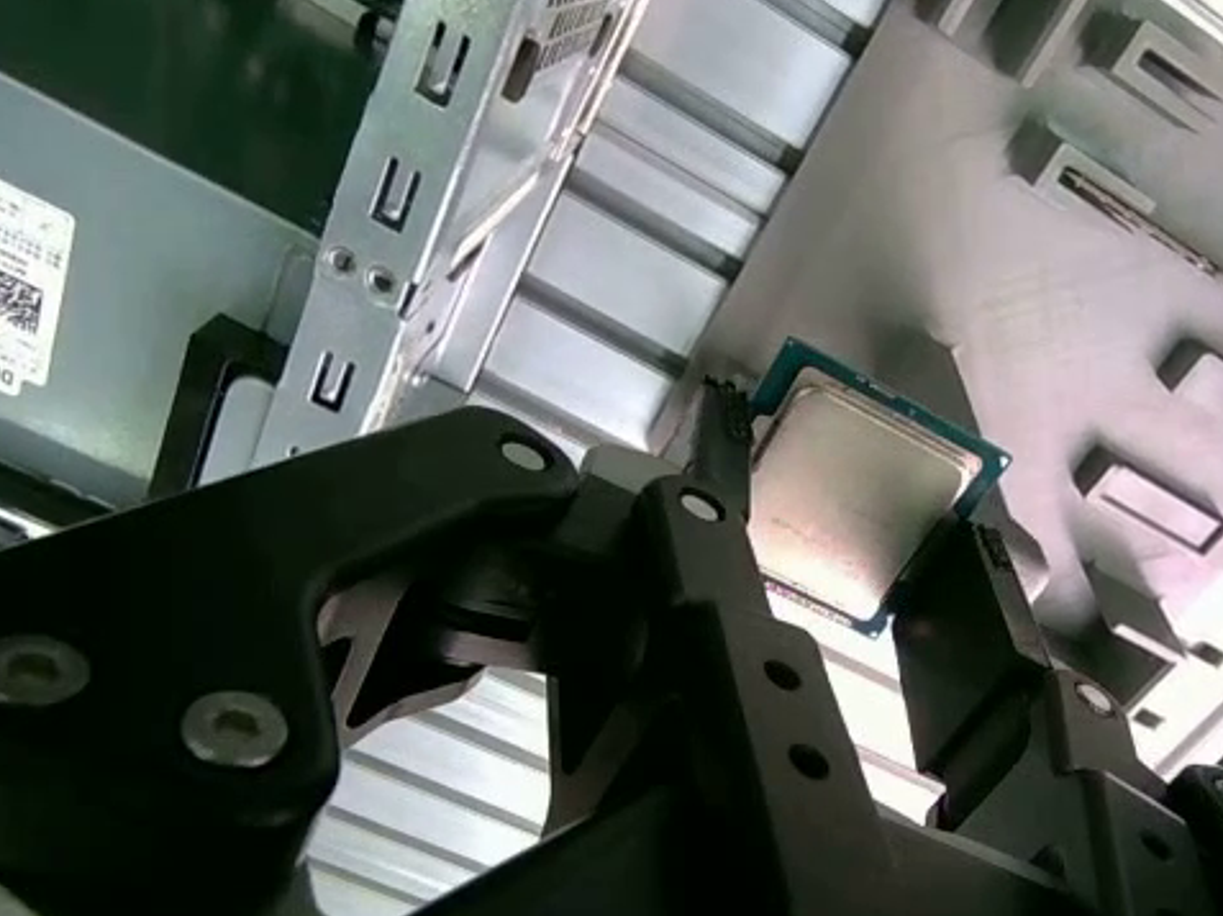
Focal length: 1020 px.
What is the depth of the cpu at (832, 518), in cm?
15.6
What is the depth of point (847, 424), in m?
0.15
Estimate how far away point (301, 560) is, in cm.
8.4
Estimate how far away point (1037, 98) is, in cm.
30.6
